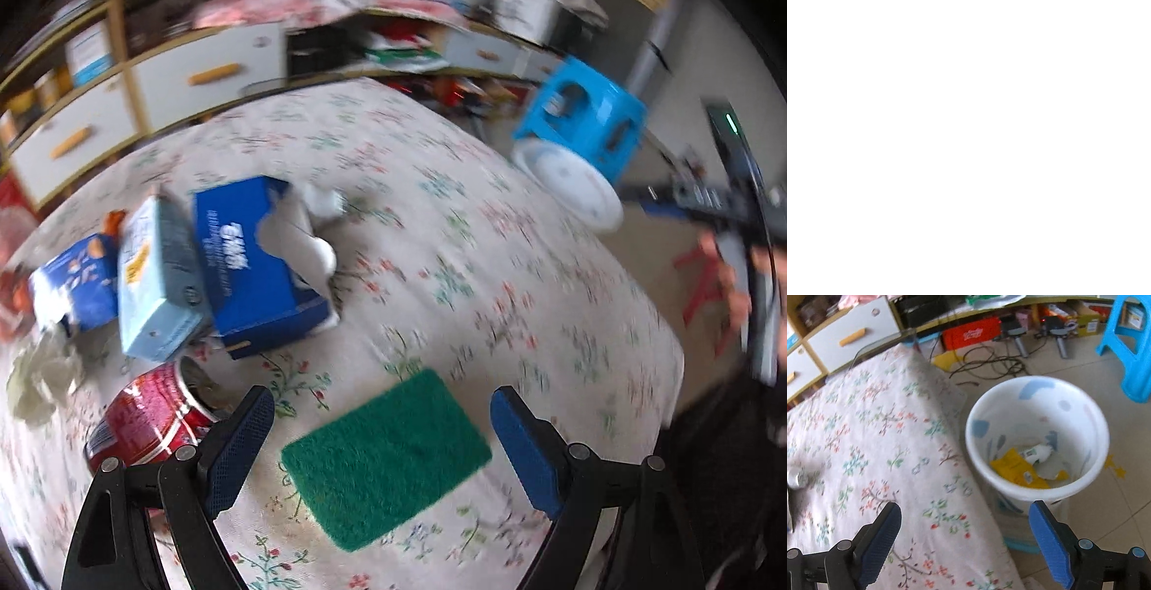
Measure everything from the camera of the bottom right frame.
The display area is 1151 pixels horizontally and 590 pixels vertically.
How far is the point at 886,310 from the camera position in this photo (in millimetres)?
500

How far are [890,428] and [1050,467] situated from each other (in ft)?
0.938

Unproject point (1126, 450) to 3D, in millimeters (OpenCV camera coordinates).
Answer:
(489, 21, 440)

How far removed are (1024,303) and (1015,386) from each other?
0.634m

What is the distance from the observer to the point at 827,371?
0.584 m

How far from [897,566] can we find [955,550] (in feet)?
0.212

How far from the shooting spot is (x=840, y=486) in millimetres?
213

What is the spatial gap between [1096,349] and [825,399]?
1054mm

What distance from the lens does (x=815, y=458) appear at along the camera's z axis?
0.812ft

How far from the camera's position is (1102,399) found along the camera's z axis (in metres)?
0.543

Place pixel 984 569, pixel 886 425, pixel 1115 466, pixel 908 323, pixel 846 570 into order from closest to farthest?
pixel 846 570 → pixel 984 569 → pixel 886 425 → pixel 1115 466 → pixel 908 323

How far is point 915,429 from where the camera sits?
0.238 meters

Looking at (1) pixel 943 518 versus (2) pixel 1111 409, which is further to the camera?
(2) pixel 1111 409

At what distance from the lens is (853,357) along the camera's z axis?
593 millimetres

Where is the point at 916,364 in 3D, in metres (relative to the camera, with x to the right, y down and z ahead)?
(-0.095, -0.146, 0.320)

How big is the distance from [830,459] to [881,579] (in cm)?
19.7

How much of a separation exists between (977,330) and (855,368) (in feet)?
1.930

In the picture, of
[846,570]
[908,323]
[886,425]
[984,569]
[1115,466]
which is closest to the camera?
[846,570]

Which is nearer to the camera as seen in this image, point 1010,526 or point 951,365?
point 1010,526

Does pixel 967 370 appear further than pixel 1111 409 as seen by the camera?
Yes

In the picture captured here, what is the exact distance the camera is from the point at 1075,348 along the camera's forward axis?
2.285 ft

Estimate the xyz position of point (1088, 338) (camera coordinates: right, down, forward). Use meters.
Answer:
(0.624, -0.544, 0.731)

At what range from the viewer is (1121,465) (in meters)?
0.424
